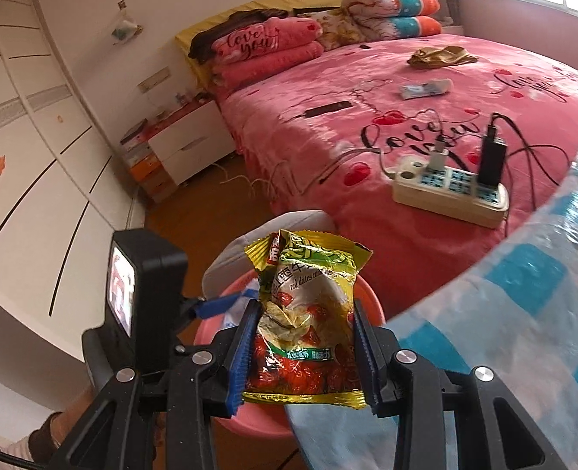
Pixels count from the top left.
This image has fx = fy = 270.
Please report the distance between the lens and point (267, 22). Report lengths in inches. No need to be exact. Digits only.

46

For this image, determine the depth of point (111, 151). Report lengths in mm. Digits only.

1676

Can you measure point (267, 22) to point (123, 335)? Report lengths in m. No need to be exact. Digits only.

1.67

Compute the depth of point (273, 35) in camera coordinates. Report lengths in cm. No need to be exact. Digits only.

118

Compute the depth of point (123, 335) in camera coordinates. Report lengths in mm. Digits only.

125

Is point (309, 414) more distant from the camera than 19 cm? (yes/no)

No.

